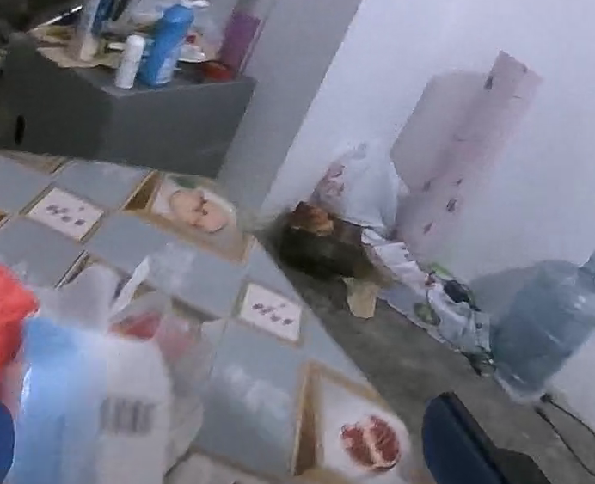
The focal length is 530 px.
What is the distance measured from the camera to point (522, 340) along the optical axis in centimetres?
148.4

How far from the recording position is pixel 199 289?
457mm

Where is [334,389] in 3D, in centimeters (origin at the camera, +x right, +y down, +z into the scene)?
(3.3, 12.4, 43.6)

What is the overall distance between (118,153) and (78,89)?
15.9 centimetres

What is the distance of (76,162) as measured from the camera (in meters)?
0.53

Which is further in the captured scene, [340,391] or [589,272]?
[589,272]

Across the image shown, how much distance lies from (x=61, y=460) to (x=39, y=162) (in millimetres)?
397

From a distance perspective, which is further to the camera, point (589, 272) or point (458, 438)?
point (589, 272)

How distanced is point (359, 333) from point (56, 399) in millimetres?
1239

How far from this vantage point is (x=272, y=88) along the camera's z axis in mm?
1469

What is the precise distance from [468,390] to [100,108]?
1183mm

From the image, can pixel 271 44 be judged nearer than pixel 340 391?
No

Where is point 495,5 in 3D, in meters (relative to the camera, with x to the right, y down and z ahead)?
(0.700, -0.799, 1.591)

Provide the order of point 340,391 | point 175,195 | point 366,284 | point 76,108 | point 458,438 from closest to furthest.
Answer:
1. point 458,438
2. point 340,391
3. point 175,195
4. point 76,108
5. point 366,284

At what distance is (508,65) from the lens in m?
1.43

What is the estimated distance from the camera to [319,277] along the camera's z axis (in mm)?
1512

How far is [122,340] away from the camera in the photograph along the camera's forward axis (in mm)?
231

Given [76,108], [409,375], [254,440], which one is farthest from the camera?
[409,375]

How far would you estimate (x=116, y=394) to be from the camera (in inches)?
8.13

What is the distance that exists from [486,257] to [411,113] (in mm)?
563

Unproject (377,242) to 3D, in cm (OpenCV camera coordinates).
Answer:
(24.3, 0.2, 159.9)

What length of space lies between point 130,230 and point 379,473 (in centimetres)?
30.7

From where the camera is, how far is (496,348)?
154.4cm
